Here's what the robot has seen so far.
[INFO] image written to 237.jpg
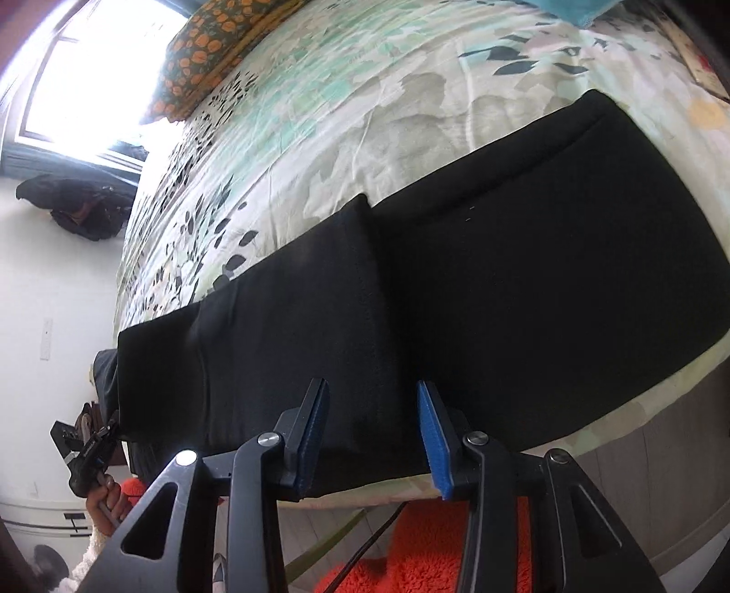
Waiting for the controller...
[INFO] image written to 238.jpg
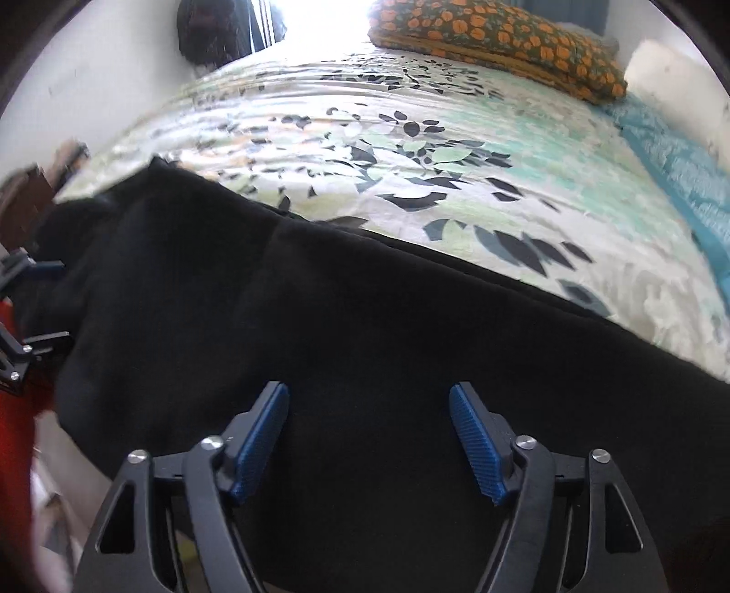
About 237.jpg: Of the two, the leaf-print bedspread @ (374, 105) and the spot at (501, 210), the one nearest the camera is the spot at (501, 210).
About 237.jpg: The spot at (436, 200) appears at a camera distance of 13.3 cm.
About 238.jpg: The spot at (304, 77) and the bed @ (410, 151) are 41.6 cm apart.
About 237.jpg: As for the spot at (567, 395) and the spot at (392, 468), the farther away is the spot at (392, 468).
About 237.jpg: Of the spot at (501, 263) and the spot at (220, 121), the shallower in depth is the spot at (501, 263).
